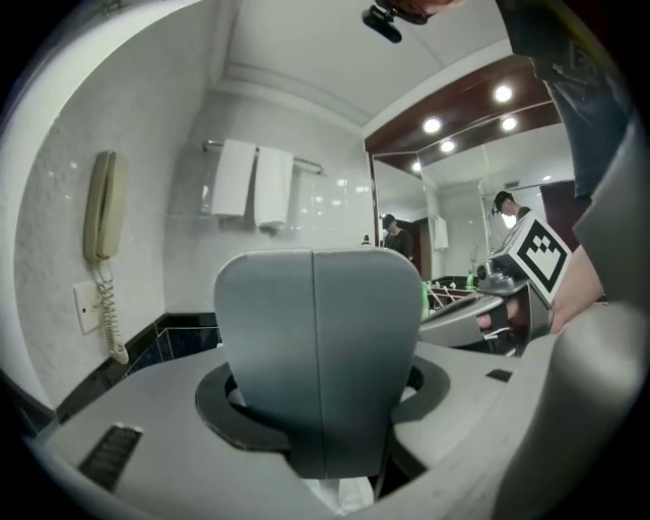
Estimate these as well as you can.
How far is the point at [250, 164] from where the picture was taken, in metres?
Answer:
0.562 m
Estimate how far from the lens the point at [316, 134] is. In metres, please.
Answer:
0.825 m
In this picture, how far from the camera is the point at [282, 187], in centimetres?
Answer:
62.7 cm
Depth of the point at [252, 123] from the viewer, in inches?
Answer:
24.7 in
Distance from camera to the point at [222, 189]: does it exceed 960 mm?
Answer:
no
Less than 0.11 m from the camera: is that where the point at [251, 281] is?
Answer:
yes
